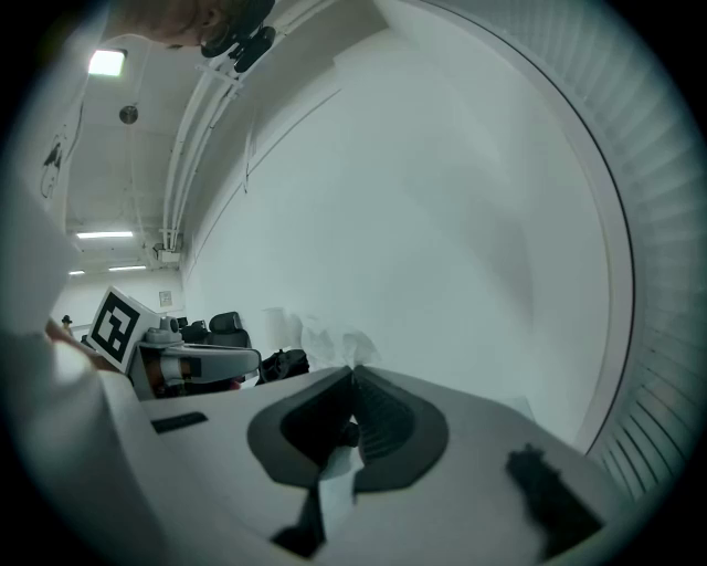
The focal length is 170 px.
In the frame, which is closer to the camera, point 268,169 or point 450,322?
point 450,322

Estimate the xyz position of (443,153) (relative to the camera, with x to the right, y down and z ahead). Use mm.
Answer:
(273, -398, 400)

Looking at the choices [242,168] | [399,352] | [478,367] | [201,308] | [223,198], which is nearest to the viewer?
[478,367]

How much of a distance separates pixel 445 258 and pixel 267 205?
3.147 ft

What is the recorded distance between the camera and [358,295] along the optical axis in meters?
0.59

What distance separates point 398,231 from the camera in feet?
1.65

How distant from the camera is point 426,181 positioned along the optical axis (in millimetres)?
440

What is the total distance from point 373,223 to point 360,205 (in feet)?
0.30

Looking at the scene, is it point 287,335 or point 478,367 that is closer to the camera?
point 478,367

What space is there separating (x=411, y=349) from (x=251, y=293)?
1035 mm

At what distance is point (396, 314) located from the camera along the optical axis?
0.53 meters

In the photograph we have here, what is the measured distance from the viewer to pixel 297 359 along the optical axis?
51.5cm

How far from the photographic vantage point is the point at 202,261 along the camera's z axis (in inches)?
72.52

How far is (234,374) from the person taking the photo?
0.15 meters

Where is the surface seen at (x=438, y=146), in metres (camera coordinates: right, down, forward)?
(0.261, -0.427, 0.404)

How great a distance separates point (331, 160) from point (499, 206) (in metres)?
0.64

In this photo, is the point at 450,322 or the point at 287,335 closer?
the point at 450,322

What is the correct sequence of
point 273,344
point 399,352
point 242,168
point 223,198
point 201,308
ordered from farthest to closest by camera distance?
1. point 201,308
2. point 223,198
3. point 242,168
4. point 273,344
5. point 399,352

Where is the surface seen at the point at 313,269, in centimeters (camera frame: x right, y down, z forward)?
(-17.7, -5.8, 70.0)

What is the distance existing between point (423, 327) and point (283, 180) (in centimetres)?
95.9

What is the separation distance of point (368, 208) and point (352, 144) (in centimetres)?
29.9

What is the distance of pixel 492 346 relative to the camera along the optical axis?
378 millimetres

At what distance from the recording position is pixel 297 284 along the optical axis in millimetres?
759
